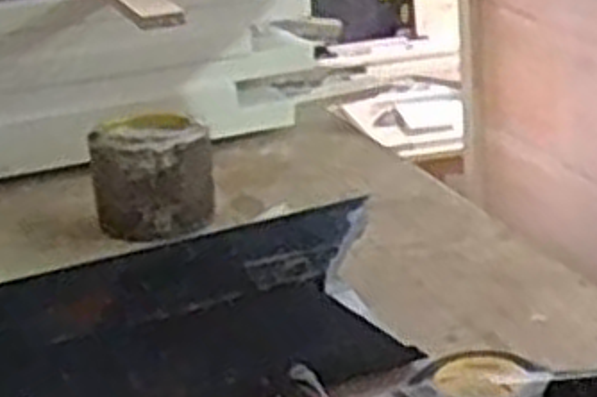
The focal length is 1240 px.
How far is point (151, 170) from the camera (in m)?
0.719
